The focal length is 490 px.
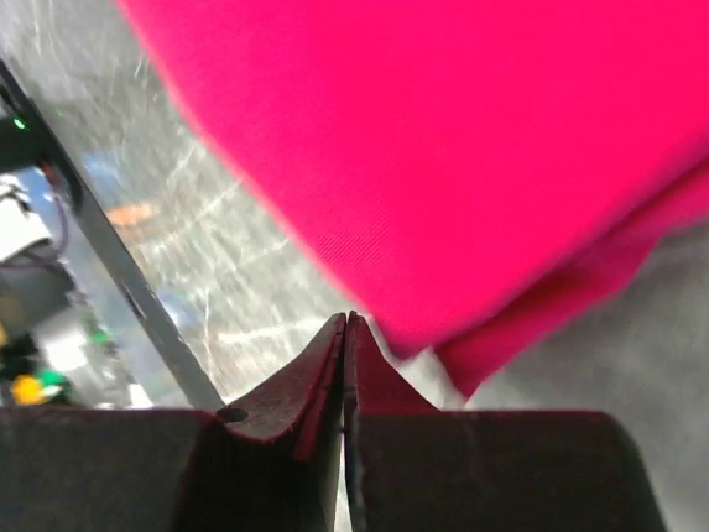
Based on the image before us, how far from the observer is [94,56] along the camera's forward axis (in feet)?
1.007

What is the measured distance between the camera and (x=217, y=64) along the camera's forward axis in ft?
0.451

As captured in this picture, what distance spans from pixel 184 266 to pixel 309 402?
0.291 metres

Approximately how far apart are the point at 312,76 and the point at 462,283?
64 mm

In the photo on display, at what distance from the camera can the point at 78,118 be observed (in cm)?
40.7

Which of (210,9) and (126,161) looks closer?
(210,9)

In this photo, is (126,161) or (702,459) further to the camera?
(126,161)

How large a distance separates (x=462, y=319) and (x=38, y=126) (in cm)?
57.3

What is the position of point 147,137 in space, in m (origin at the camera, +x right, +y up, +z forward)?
(-0.124, 0.077, 0.294)

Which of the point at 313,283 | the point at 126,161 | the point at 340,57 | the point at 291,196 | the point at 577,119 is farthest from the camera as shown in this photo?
the point at 126,161

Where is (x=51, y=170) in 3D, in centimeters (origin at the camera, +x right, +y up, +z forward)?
(-34.2, 10.8, 55.1)

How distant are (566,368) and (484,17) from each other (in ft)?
0.287

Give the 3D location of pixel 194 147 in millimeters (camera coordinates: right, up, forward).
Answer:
(-81, 60, 248)

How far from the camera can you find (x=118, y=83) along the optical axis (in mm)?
294

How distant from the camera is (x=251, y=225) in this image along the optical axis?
9.27 inches

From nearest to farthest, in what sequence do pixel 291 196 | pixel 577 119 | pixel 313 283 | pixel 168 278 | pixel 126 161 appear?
pixel 577 119 < pixel 291 196 < pixel 313 283 < pixel 126 161 < pixel 168 278

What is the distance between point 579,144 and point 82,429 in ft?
0.293

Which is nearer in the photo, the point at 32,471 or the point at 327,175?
the point at 32,471

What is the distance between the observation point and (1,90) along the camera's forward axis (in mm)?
563

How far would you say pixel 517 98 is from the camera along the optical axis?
9.5 cm

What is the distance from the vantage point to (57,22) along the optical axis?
0.335m

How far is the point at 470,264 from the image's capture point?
11.2 cm

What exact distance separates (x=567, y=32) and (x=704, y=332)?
0.212 feet
